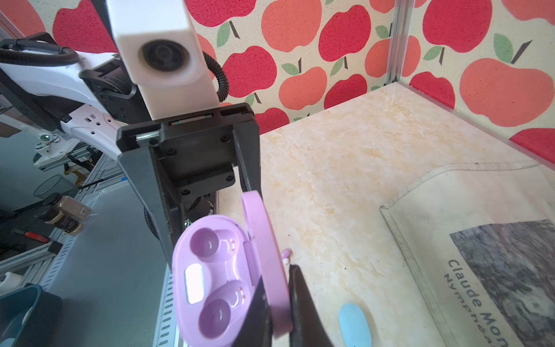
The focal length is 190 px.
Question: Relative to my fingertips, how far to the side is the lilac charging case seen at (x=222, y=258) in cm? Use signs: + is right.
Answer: -3.0

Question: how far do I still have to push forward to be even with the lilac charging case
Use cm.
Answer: 0.7

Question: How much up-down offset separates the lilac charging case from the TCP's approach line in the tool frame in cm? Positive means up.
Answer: +0.4

